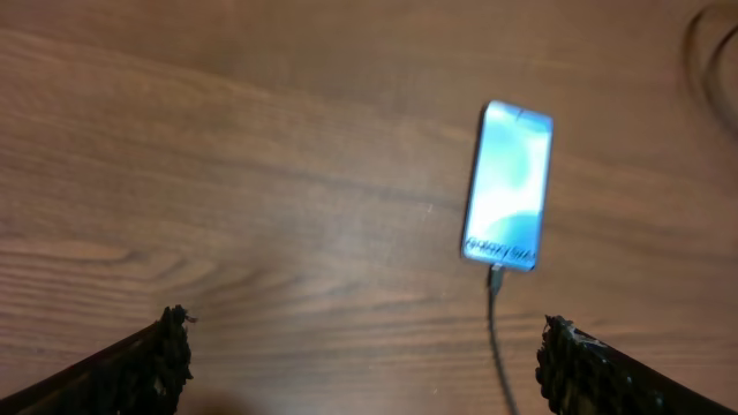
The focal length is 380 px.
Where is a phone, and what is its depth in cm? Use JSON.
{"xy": [501, 242], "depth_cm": 35.0}
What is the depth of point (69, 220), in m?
0.295
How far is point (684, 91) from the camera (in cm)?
42.8
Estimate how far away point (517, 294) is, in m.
0.355
